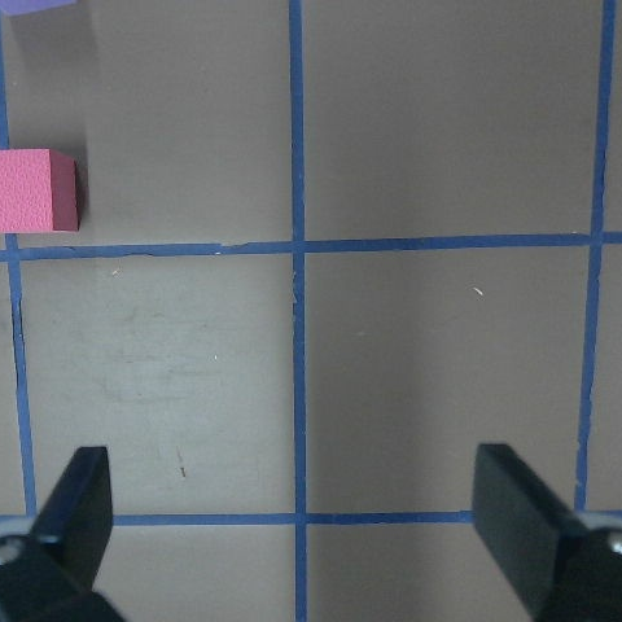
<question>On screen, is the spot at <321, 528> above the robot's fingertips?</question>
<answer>No.</answer>
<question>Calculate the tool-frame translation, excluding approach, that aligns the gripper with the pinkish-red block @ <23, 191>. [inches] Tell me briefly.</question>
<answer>You'd move 7.1 inches to the left and 2.5 inches up.</answer>
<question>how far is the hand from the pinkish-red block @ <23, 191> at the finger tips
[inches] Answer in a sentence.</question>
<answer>The gap from the gripper tips to the pinkish-red block @ <23, 191> is around 14.0 inches.</answer>
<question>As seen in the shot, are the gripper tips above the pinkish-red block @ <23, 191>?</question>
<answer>No.</answer>
